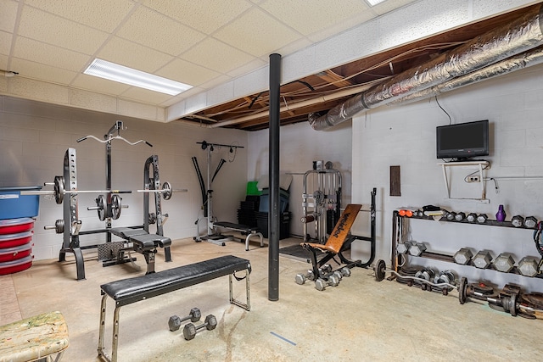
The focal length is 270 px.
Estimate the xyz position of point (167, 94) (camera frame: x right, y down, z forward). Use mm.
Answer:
(-1719, -1431, 4512)

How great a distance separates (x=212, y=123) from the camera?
6645mm

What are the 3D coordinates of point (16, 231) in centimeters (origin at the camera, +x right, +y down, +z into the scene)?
(-343, 67, 367)

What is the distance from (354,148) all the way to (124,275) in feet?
13.0

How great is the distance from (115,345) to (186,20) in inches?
104

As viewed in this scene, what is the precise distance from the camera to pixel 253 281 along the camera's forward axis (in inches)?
141

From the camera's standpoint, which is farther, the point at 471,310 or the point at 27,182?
the point at 27,182

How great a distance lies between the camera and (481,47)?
7.50 feet

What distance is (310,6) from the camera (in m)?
2.22

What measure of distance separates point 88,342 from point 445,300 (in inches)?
139

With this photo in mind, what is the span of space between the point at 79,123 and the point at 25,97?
98cm

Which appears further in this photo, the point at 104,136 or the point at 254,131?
the point at 254,131

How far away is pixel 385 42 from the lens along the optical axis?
7.71 ft

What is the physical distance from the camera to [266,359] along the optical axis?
2.01m

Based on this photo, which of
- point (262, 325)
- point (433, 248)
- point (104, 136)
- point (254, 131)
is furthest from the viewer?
point (254, 131)

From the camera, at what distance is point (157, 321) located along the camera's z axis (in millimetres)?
2570

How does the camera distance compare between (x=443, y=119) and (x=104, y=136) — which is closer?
(x=443, y=119)

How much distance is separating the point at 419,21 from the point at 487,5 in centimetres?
43

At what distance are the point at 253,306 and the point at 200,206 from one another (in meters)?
4.01

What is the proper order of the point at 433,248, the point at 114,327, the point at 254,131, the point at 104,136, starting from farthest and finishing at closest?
the point at 254,131
the point at 104,136
the point at 433,248
the point at 114,327

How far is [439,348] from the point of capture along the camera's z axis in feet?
7.07

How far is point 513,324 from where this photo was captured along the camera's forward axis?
2.53 m

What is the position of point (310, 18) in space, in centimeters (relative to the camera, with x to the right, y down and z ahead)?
(34, -142, 238)
